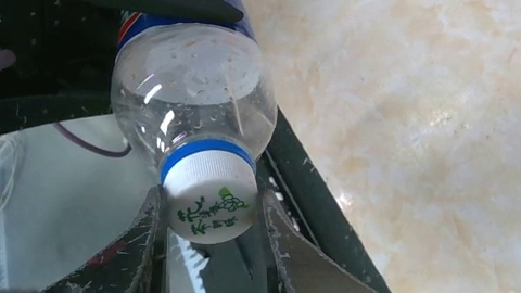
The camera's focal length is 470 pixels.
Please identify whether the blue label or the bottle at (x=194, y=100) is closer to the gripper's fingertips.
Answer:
the bottle
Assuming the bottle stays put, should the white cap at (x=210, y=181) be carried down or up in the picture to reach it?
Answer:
up
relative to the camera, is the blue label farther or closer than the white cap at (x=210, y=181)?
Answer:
farther
